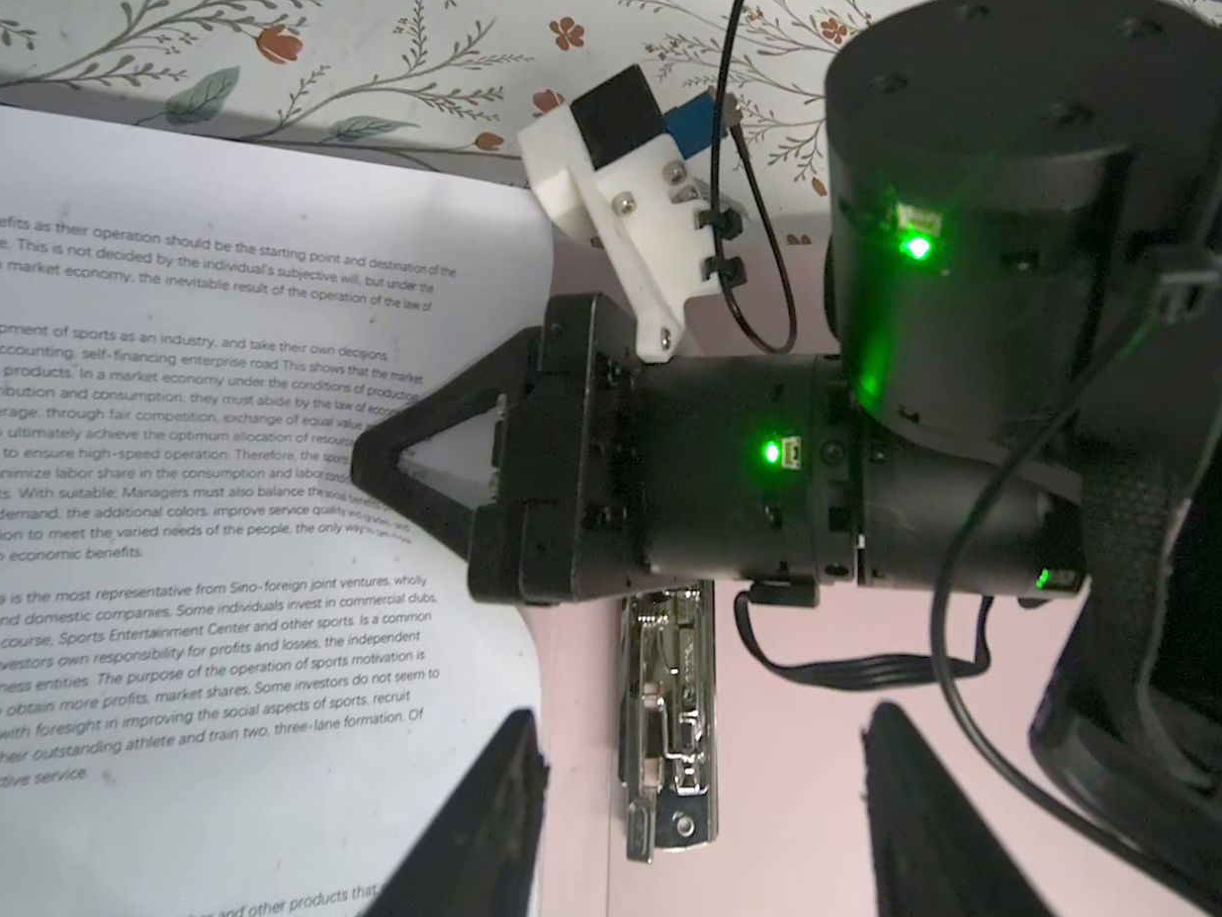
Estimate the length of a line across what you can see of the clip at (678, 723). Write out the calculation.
Actual size ≈ 3.2 cm
Opposite edges: (620, 724), (714, 723)
Size in the image = √((714 - 620)² + (724 - 723)²) = 94 px
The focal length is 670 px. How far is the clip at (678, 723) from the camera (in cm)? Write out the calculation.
Depth = focal length · actual size / size in the image = 670 · 3.2 / 94 = 22.8 cm
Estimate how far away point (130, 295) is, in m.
0.223
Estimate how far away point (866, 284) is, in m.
0.112
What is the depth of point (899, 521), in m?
0.147
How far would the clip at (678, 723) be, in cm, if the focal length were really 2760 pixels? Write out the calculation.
Depth = focal length · actual size / size in the image = 2760 · 3.2 / 94 = 94.0 cm
